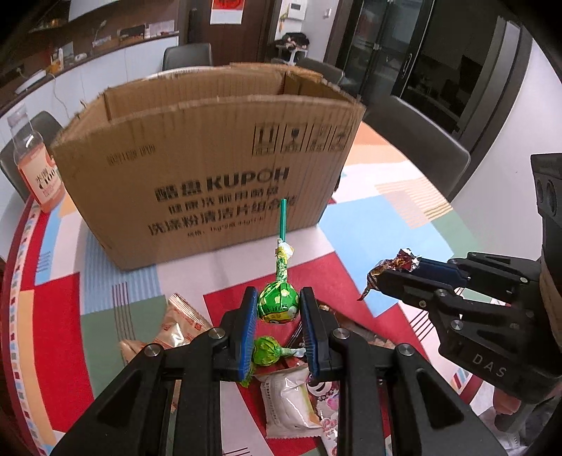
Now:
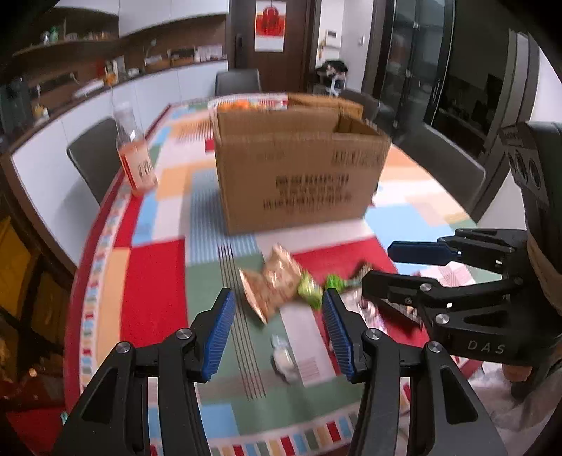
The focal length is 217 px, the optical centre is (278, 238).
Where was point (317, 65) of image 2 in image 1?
[276, 37]
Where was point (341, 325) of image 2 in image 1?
on the gripper
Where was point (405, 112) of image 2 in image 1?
[371, 85]
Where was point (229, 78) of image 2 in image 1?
[178, 54]
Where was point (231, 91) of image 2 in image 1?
[176, 67]
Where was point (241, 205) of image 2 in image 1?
[117, 235]
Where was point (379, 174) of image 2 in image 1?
[344, 158]
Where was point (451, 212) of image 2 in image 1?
[434, 204]
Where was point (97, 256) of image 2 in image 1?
[11, 301]
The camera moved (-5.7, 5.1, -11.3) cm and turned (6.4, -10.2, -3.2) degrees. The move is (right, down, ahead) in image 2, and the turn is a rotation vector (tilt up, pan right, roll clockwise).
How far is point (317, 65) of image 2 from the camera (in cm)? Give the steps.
In image 1: (276, 37)
Lens distortion: too large to triangulate
Estimated depth ≈ 185.0 cm
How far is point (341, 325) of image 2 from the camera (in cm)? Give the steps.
In image 1: it moves with the camera, so can't triangulate
Estimated depth ≈ 8.7 cm
